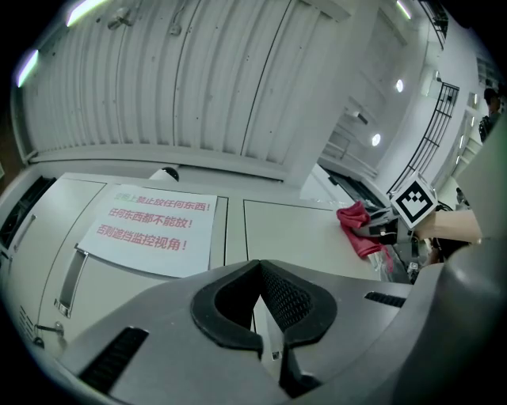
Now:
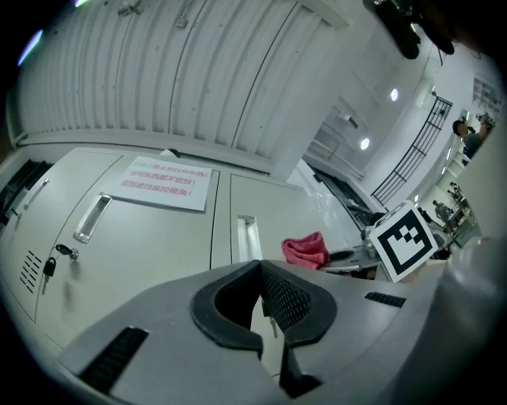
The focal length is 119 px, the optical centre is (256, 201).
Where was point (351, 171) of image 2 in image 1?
[364, 169]
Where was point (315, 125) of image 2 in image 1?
[329, 125]
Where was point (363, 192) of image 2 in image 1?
[378, 190]
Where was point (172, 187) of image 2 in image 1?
[159, 236]
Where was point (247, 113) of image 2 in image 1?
[254, 118]
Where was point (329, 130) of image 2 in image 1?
[339, 128]
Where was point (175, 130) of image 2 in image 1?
[180, 142]
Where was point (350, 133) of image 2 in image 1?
[360, 130]
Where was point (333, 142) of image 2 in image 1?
[343, 141]
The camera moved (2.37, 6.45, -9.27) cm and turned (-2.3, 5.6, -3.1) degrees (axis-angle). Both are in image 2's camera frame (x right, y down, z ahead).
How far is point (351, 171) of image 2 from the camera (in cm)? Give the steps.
In image 1: (364, 169)
Lens distortion: too large to triangulate
Estimated depth ≈ 382.1 cm
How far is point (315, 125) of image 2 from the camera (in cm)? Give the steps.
In image 1: (329, 125)
Lens distortion: too large to triangulate
Estimated depth ≈ 98.7 cm
